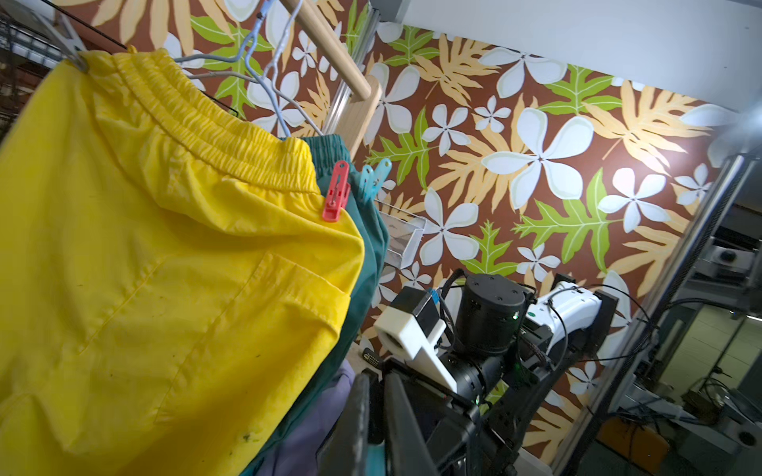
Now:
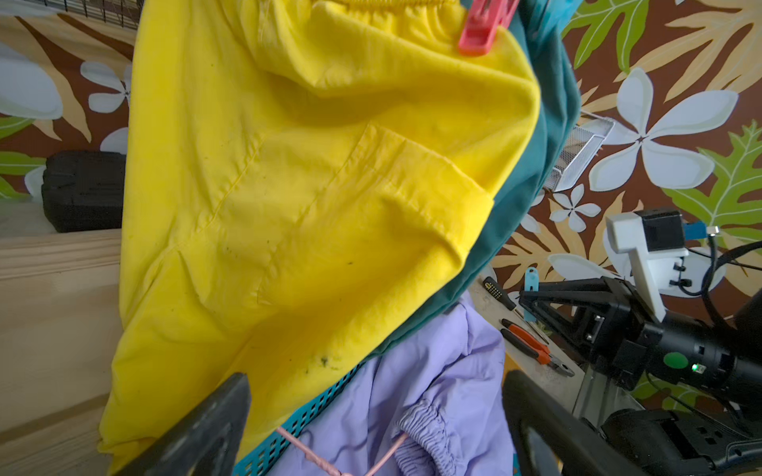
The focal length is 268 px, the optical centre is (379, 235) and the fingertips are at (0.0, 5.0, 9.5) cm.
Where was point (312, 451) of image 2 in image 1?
out of view
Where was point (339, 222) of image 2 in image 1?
[253, 325]
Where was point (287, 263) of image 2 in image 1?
[200, 369]
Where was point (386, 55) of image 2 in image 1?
[281, 220]
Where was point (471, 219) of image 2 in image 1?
[340, 309]
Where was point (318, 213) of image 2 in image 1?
[229, 321]
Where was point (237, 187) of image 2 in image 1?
[124, 311]
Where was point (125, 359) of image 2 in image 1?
out of view
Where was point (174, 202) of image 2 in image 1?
[17, 340]
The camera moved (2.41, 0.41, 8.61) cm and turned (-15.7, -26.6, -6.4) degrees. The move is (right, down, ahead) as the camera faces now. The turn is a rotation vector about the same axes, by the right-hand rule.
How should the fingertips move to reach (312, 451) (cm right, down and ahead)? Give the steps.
Same point in image 1: out of view, so can't triangulate
Depth by eye ≈ 24.2 cm
Right of the camera ≈ -6.0 cm
Down from the camera ≈ 18.3 cm
Offset = (right, down, depth) - fingertips = (-6.0, 18.3, 24.2) - (0.0, 5.0, 9.5) = (-6.0, 13.3, 14.7) cm
Between the fingers? no
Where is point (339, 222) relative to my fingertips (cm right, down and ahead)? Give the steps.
Same point in image 1: (253, 325)
Lens distortion: small
With the camera's turn undone = (253, 325) rotated by (15.7, 26.6, 6.4) degrees = (384, 237)
Shift in x = 384 - 339 = 45 px
Pixels from centre = 384 - 379 = 5 px
Depth = (focal length * move right - pixels from centre * move ahead) / shift = (268 * 2.41 - 5 * 8.61) / 45 = (645.88 - 43.05) / 45 = 602.83 / 45 = 13.4 cm
Right of the camera = (x - centre x) * depth / focal length = (339 - 379) * 13.4 / 268 = -2.0 cm
Down from the camera = (y - centre y) * depth / focal length = (222 - 235) * 13.4 / 268 = -0.7 cm
Offset = (right, down, depth) - fingertips = (-2.0, -0.7, 13.4) - (0.0, 5.0, 9.5) = (-2.0, -5.7, 3.9) cm
Between the fingers? no
